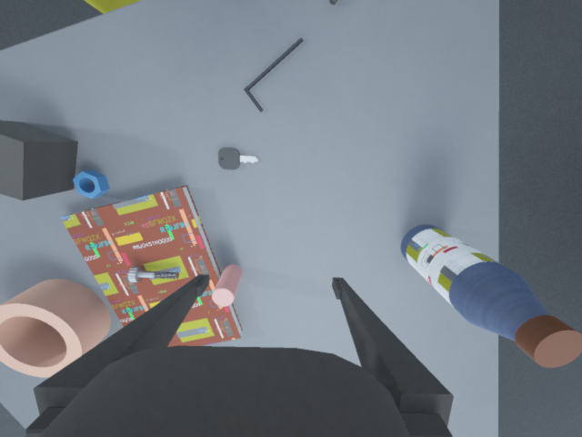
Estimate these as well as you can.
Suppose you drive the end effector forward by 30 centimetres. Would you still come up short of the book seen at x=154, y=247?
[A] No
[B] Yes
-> A
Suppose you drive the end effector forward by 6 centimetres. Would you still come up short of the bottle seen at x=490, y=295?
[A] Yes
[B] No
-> B
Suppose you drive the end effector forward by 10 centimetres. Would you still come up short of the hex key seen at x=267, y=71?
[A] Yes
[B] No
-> A
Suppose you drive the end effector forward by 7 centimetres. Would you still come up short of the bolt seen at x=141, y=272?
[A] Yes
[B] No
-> A
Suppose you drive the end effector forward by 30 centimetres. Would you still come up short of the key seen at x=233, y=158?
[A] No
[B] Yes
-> A
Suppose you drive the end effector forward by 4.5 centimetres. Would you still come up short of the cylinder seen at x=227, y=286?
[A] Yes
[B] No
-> A
